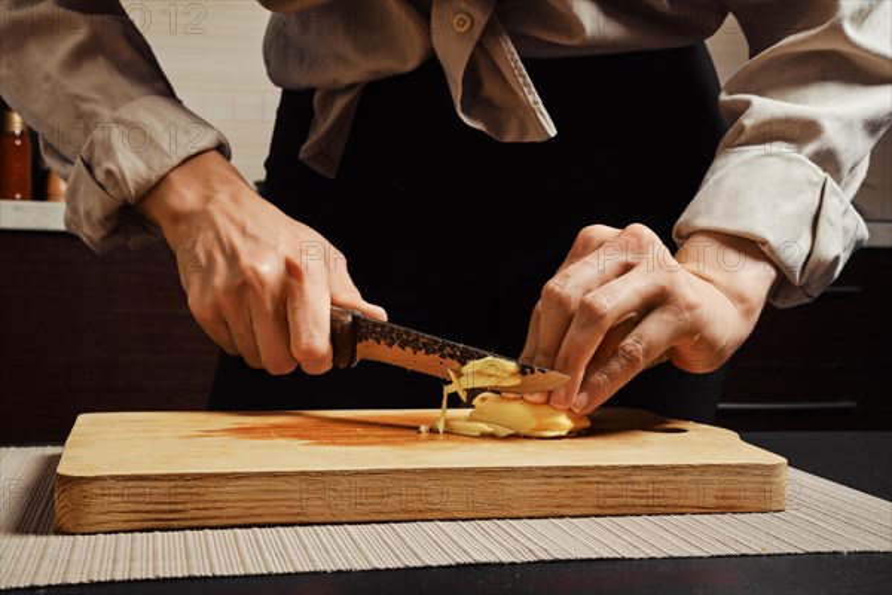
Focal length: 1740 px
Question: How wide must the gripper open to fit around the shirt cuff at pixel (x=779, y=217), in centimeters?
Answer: 9.9 cm

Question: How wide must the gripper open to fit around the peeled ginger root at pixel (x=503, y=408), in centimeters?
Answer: 4.3 cm

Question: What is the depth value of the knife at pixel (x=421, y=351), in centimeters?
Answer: 102.4 cm

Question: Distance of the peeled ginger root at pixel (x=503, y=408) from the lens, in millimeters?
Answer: 1020 mm

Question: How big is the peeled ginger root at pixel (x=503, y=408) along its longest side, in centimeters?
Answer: 8.6 cm

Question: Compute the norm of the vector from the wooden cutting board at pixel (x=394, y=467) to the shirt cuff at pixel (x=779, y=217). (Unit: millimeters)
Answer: 294 mm

